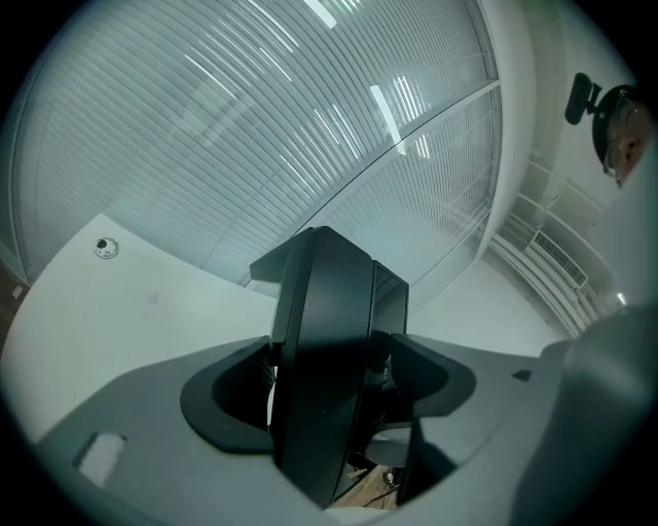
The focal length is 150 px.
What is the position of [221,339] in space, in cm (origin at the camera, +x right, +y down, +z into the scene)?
(-27.8, 19.9, 32.6)

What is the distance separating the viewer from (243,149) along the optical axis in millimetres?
297

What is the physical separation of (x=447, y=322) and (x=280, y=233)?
2346 mm

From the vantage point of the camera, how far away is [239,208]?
0.386 m

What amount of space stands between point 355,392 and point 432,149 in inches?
30.88

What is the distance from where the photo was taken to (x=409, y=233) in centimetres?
76.2

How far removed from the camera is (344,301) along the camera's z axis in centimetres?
10.0

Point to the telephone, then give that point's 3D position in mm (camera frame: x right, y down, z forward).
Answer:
(328, 360), at (-1, 62, 88)

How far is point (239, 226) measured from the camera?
1.378 feet

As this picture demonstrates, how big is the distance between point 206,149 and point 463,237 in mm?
1720

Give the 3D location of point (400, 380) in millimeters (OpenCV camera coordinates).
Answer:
(50, 85, 89)

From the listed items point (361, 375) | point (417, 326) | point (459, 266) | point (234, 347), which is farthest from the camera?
point (417, 326)

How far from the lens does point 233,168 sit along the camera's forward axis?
317 millimetres

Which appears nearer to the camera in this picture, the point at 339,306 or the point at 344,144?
the point at 339,306

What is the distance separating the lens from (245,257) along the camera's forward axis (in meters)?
0.495

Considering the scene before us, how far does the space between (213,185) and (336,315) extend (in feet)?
1.443

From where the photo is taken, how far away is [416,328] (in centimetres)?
189.7
